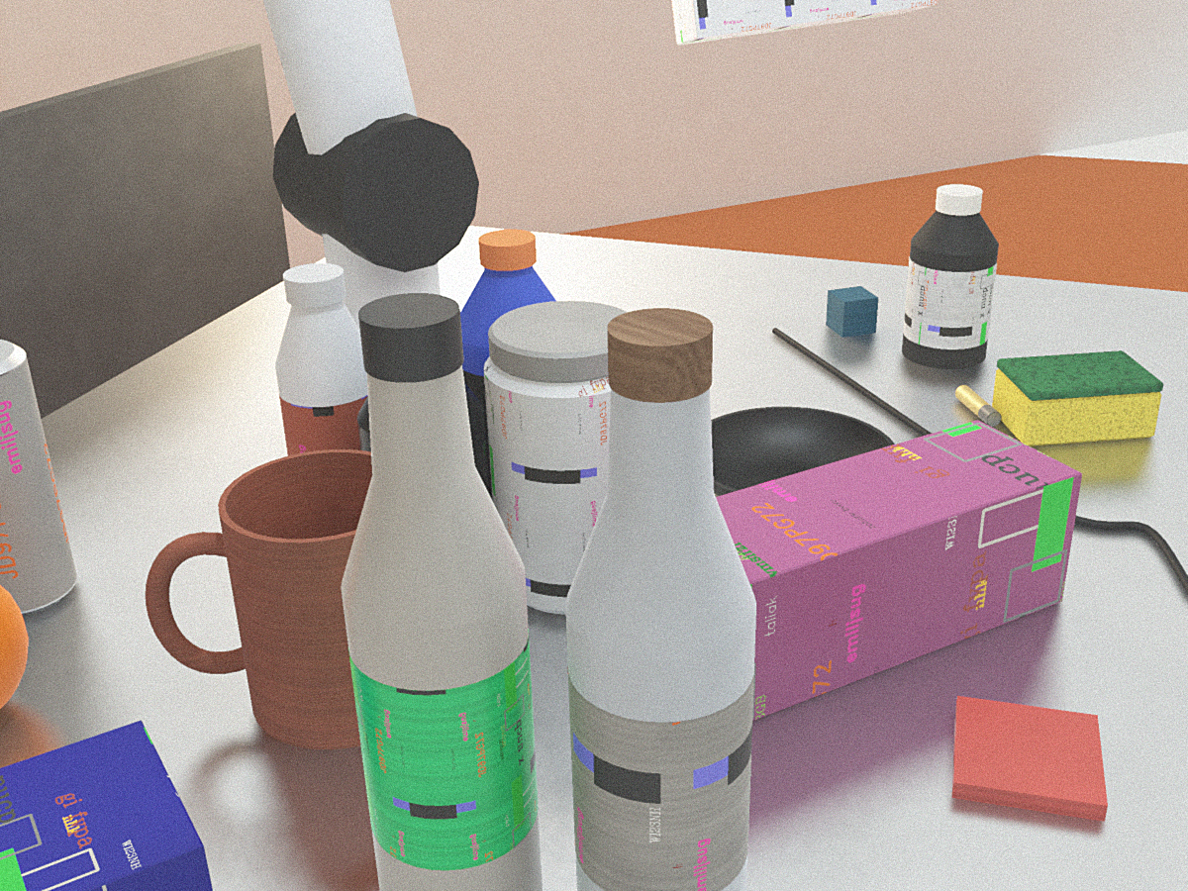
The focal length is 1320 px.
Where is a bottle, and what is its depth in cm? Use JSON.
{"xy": [438, 626], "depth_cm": 40.5}
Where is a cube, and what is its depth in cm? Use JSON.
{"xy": [851, 311], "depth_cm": 97.5}
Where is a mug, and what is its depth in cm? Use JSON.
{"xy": [281, 592], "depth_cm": 53.5}
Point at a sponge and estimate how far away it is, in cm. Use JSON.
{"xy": [1076, 398], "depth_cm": 80.1}
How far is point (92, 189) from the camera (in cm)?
109.0
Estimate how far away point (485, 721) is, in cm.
42.6
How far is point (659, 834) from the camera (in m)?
0.417
